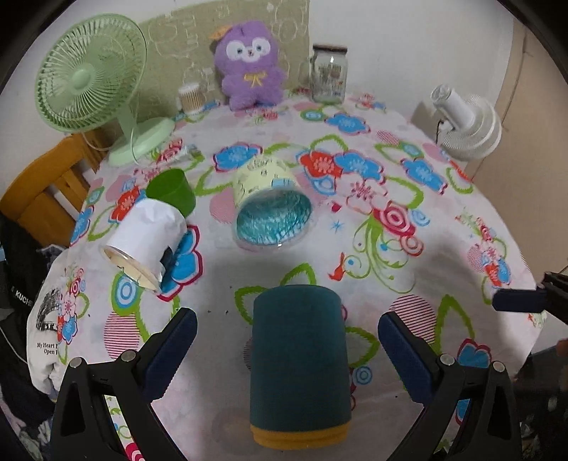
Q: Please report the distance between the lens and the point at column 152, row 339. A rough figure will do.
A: about 76 millimetres
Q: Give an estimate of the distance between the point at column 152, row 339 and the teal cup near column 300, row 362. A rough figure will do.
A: about 77 millimetres
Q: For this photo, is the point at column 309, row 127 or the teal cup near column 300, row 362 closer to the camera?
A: the teal cup near column 300, row 362
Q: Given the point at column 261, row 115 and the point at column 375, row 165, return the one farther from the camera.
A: the point at column 261, row 115
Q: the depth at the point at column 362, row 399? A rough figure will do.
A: about 139 millimetres
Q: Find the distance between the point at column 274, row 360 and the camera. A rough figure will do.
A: about 113 millimetres
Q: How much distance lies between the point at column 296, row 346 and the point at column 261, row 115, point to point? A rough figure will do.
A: about 411 millimetres
